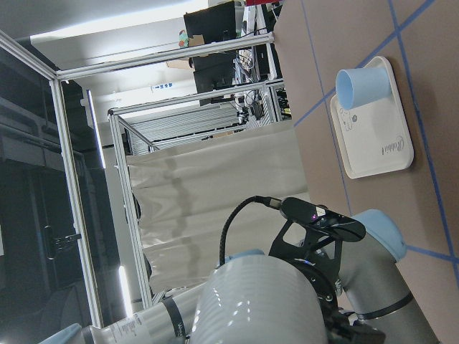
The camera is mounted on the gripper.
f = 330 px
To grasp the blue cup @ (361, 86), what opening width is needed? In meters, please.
0.064 m.

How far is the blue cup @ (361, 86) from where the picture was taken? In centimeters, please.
59.4 cm.

